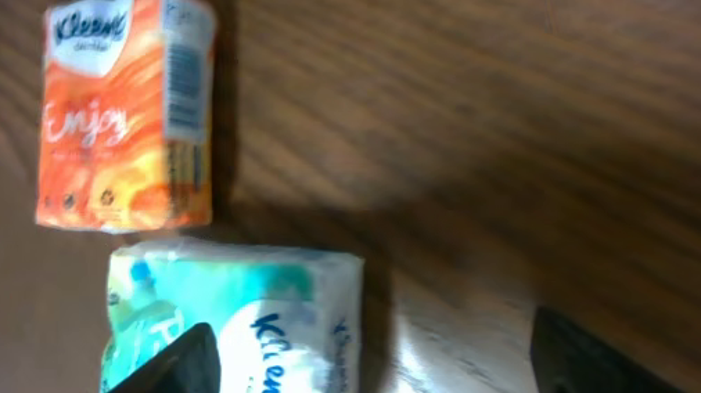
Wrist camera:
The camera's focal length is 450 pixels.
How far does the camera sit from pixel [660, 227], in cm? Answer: around 10.1cm
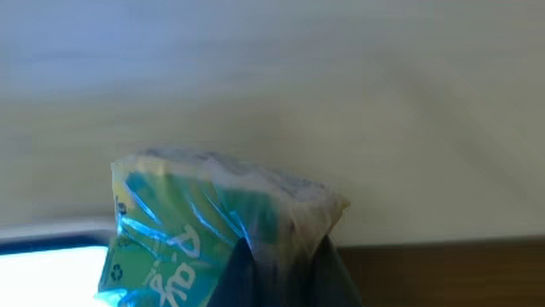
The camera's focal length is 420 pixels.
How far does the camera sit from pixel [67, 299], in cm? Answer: around 15.5cm
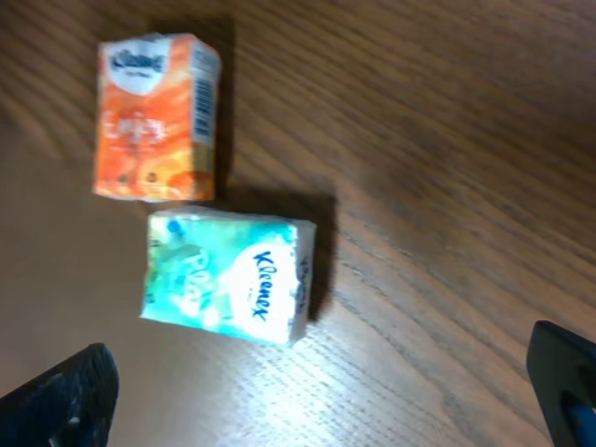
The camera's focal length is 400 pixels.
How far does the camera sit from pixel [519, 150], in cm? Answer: around 15.9cm
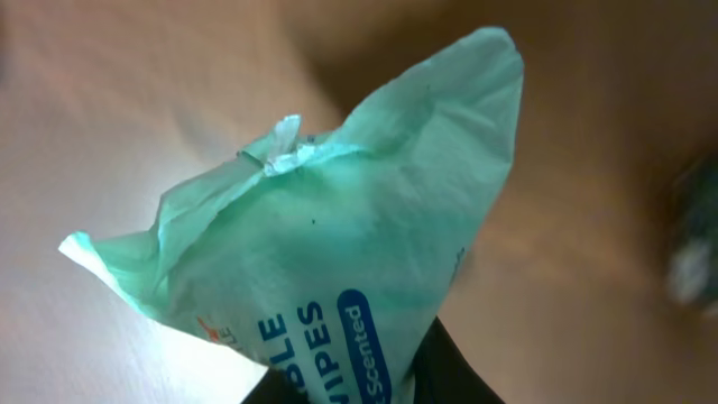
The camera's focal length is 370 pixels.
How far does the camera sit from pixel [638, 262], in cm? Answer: around 18.2cm
